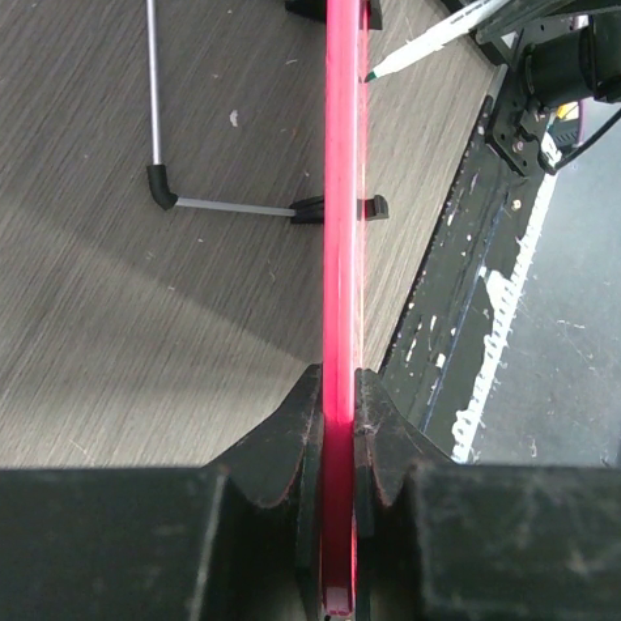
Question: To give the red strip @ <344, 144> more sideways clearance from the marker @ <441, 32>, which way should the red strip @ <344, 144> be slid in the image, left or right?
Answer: Left

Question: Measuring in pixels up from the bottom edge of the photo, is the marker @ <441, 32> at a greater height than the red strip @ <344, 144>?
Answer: Yes

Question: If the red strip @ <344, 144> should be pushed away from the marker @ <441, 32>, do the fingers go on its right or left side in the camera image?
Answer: Right

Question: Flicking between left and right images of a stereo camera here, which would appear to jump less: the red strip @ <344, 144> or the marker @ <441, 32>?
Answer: The marker

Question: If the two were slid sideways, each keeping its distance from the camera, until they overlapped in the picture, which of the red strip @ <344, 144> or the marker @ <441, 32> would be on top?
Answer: The red strip

